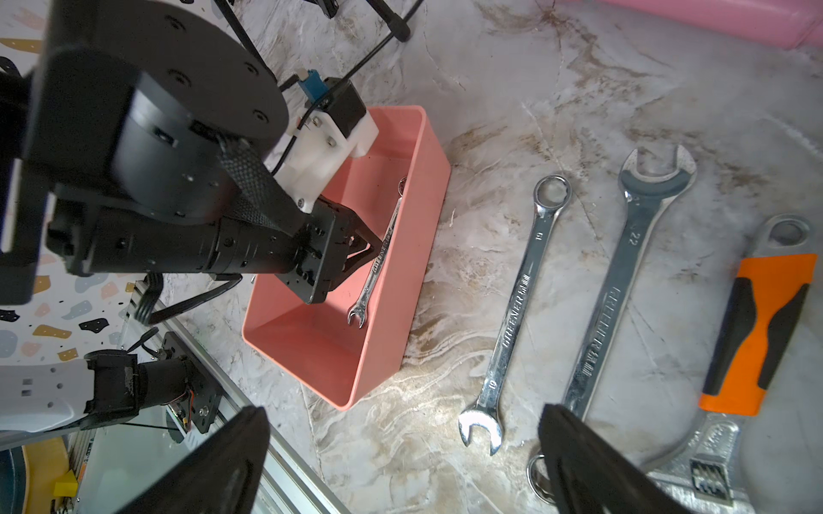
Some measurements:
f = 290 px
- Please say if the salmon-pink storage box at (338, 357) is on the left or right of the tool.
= left
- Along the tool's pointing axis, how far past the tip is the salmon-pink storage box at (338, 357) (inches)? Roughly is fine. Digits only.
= 7
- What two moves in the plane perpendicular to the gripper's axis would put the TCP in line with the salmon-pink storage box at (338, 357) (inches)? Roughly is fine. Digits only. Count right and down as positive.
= -3, 6
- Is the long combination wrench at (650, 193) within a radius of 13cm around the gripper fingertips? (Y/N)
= N
